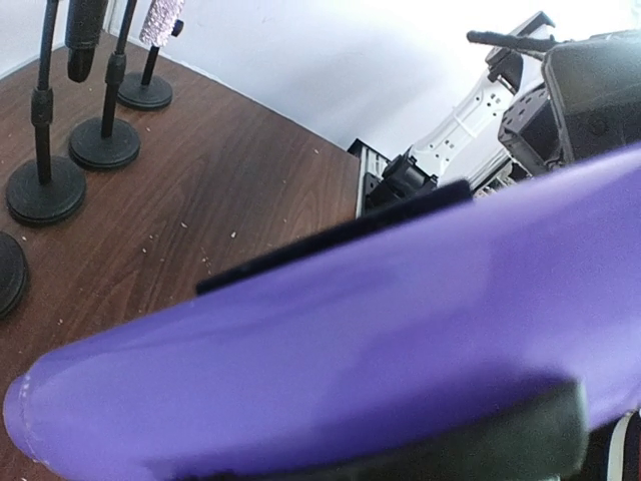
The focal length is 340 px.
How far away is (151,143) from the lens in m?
0.451

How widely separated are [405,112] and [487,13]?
0.985ft

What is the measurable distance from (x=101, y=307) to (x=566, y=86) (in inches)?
15.41

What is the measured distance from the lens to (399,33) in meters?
0.589

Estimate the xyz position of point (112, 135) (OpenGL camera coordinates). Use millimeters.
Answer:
(-307, 163, -392)

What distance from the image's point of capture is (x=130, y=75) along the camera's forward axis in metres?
0.484

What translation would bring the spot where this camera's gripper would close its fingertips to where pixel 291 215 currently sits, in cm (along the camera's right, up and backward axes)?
(-6.0, 10.7, -42.9)

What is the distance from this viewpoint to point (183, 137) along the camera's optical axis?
1.622ft

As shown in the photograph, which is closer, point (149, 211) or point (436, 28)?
point (149, 211)

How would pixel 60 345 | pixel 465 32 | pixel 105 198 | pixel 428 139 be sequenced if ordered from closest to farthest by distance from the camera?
1. pixel 60 345
2. pixel 105 198
3. pixel 428 139
4. pixel 465 32

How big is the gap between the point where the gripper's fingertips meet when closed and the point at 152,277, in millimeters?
323

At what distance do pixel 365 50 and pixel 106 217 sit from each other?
1.923 ft

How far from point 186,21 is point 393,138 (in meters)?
0.566

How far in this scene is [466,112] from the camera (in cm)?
44.2

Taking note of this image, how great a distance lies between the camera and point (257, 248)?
0.450 m

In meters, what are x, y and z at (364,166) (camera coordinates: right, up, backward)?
(0.077, 0.187, -0.734)

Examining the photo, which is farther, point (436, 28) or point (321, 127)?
point (321, 127)

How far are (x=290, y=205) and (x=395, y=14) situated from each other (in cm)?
45.0

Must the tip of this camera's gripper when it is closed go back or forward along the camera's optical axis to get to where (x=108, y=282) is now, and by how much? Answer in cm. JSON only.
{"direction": "forward", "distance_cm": 21.8}

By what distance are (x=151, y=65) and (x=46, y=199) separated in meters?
0.303

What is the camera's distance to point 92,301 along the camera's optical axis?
0.952 feet

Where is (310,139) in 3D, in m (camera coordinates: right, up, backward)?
(-0.039, 0.235, -0.688)

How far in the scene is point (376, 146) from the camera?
2.619 feet

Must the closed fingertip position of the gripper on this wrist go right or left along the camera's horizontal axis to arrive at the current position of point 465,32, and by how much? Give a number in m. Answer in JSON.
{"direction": "right", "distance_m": 0.281}

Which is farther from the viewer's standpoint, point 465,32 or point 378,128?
point 378,128

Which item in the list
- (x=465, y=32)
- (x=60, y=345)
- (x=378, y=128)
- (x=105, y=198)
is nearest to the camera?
(x=60, y=345)

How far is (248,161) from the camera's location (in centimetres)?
54.3
